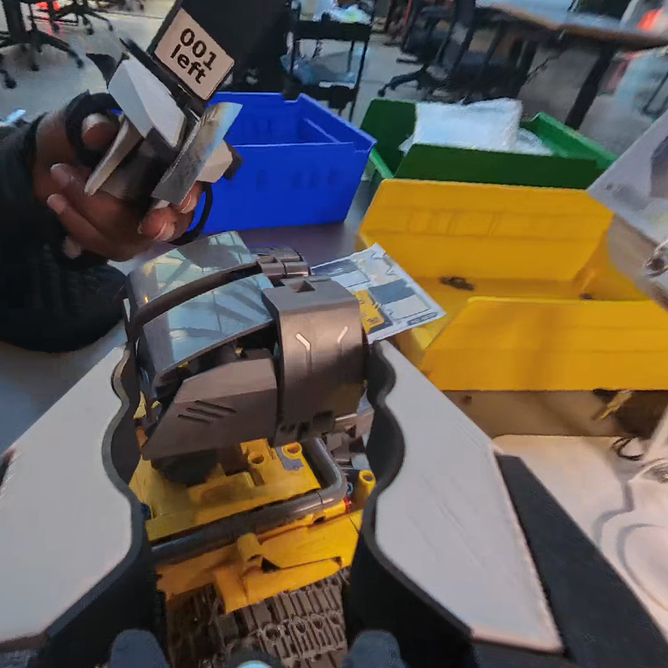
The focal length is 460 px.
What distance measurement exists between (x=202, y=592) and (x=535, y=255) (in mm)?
544

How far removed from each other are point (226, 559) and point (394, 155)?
780mm

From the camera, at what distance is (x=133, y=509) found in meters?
0.070

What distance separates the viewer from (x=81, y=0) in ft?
16.652

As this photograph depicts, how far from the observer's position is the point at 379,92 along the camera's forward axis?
15.026 ft

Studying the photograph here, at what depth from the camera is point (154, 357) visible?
0.403 feet

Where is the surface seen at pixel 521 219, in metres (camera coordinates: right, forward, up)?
(0.193, 0.561, 0.117)

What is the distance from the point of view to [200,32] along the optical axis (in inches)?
11.05

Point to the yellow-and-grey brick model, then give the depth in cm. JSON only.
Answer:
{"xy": [245, 464], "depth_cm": 16.8}

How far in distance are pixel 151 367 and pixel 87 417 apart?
3.3cm

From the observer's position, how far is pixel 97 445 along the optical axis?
83 mm

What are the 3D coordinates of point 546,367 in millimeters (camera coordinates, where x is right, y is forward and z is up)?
(170, 419, -33)

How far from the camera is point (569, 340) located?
39.6cm

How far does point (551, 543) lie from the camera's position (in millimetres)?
76

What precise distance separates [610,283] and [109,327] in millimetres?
531
